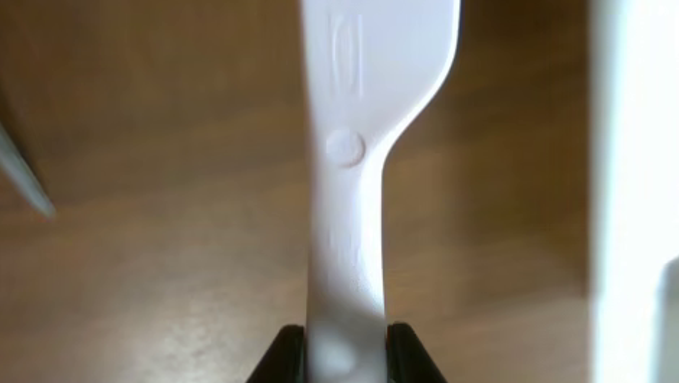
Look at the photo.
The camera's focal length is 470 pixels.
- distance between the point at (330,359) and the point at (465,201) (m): 0.118
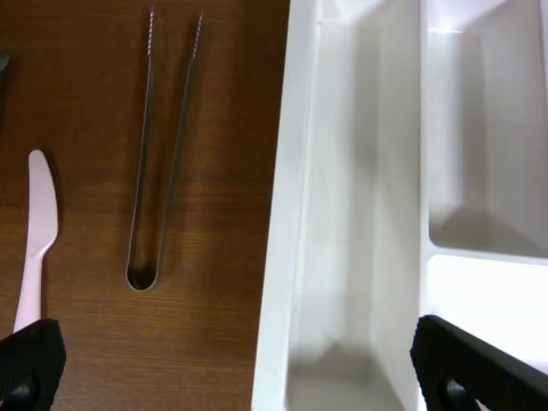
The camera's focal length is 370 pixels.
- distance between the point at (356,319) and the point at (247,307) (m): 0.076
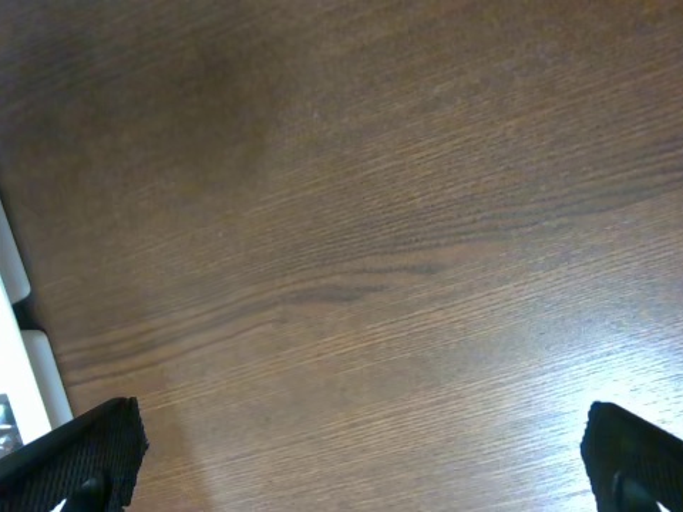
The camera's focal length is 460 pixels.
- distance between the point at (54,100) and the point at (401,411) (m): 0.283
